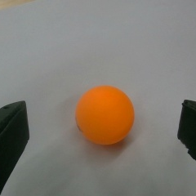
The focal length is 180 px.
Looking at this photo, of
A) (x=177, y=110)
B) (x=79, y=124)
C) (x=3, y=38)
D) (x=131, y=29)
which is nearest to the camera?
(x=79, y=124)

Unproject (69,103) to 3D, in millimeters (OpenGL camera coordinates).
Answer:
(-24, -5, -150)

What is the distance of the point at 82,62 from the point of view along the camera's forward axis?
0.592 feet

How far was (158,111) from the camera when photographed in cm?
15.5

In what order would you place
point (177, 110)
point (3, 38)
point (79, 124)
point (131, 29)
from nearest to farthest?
point (79, 124) < point (177, 110) < point (3, 38) < point (131, 29)

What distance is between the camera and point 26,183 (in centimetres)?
11.1

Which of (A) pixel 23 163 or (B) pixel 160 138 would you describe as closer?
(A) pixel 23 163

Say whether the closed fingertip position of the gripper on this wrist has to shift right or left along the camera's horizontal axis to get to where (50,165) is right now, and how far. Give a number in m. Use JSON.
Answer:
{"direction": "left", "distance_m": 0.034}

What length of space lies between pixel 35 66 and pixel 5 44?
0.049 meters

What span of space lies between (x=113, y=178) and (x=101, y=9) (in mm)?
216

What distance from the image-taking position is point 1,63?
168mm

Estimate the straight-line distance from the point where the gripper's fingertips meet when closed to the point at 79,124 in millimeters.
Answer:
17

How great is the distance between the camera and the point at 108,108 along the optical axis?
0.108 metres

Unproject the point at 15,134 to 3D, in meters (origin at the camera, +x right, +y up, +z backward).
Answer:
(-0.037, -0.016, -0.077)

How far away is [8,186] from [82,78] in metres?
0.104

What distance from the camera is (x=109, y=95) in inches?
4.39

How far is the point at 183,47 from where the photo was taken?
212 mm

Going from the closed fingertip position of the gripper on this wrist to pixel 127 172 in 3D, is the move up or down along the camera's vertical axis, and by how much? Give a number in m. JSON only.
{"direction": "down", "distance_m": 0.043}

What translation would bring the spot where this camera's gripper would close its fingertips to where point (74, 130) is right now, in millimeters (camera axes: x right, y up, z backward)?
(-20, -17, -23)

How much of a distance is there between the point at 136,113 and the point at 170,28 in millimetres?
146

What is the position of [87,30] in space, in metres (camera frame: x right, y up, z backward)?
(-0.013, 0.081, -0.212)

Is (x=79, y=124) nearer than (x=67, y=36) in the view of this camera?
Yes

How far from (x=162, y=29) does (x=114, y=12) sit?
6.8 cm

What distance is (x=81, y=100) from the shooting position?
0.116 metres

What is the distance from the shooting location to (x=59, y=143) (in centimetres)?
12.9

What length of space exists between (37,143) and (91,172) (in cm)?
4.3

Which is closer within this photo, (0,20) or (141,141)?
(141,141)
